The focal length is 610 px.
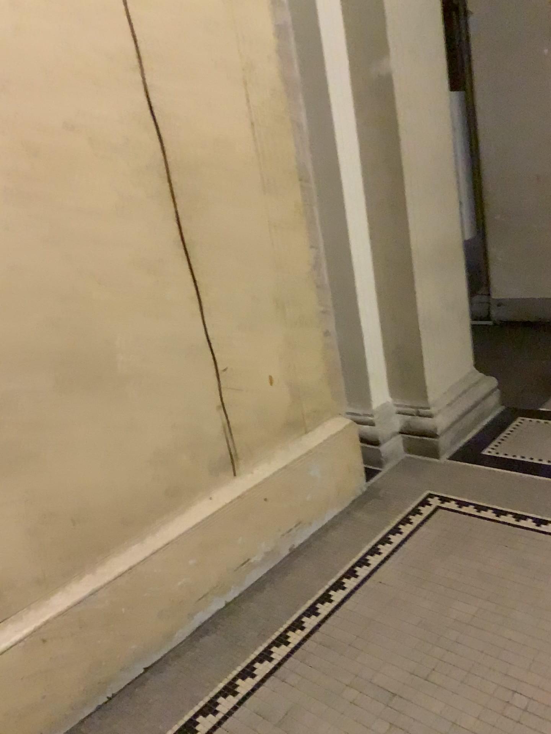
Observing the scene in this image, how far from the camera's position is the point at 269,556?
239cm

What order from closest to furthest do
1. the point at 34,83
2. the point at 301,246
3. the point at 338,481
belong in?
the point at 34,83 < the point at 301,246 < the point at 338,481

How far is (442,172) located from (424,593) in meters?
2.06

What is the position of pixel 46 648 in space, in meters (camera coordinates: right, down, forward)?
(-0.65, 0.82, 1.73)

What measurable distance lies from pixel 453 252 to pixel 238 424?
167 centimetres

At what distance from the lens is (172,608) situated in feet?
6.74

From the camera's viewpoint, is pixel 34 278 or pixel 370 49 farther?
pixel 370 49

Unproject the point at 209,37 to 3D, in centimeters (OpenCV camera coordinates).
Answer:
(-22, -111, 210)

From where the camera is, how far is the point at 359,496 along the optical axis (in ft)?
9.18

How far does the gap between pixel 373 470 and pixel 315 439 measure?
0.55 meters

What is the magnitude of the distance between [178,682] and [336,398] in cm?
134

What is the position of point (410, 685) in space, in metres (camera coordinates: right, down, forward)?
(0.39, 0.92, 1.73)

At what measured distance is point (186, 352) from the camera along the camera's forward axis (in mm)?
2113

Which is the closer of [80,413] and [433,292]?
[80,413]

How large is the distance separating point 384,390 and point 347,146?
3.97ft

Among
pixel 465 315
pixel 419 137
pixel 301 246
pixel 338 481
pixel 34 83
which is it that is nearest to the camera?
pixel 34 83

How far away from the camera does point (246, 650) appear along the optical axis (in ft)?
6.43

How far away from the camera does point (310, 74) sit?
274cm

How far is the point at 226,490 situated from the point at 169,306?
2.34ft

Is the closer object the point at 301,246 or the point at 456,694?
the point at 456,694

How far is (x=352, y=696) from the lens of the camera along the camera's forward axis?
172cm

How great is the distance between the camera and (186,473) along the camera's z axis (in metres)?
2.15

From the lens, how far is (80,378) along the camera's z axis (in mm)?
1820
